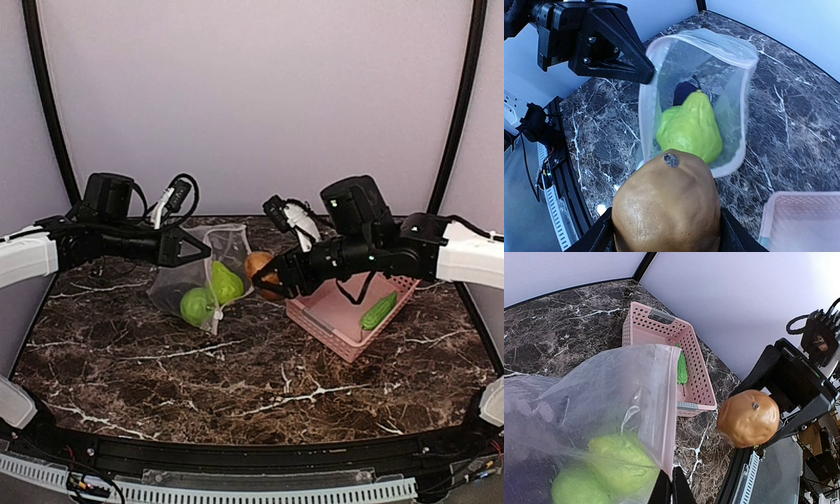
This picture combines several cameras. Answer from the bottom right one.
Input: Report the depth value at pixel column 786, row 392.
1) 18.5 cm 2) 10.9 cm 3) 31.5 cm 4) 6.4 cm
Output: 1
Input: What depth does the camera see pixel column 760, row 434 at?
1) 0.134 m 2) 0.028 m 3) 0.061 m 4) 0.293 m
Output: 1
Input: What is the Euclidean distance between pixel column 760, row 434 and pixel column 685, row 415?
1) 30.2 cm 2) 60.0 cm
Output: 1
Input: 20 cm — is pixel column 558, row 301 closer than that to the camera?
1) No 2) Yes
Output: 1
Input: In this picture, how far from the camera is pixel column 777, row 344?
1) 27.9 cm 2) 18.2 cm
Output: 2
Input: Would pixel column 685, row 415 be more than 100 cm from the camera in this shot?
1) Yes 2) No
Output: 2
